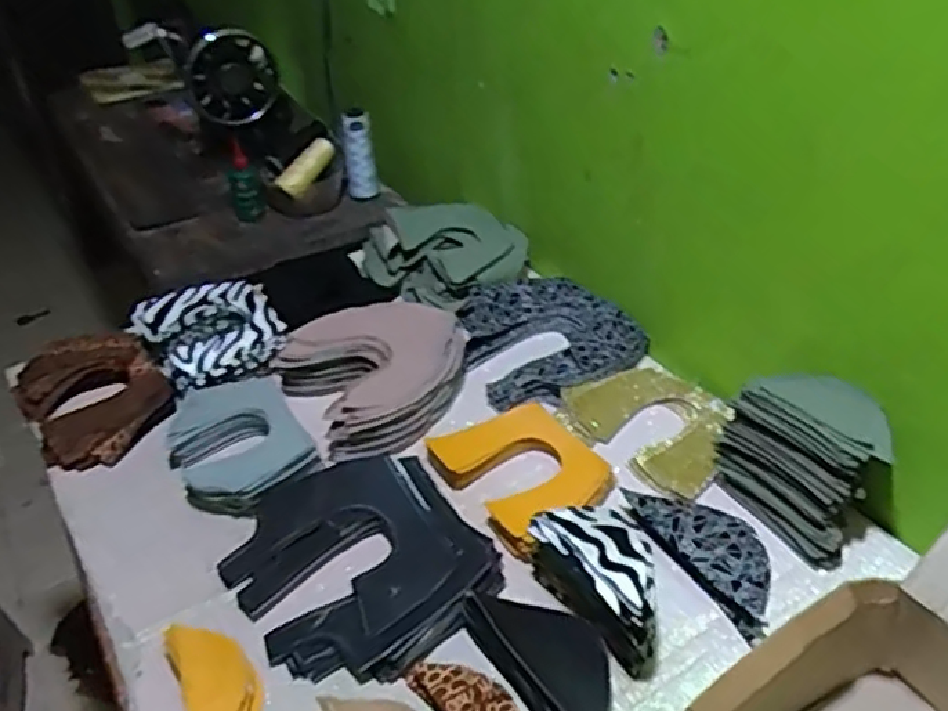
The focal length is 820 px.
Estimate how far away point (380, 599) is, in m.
0.674
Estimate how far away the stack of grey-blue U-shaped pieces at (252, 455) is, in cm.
80.1
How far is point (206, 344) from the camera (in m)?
0.898
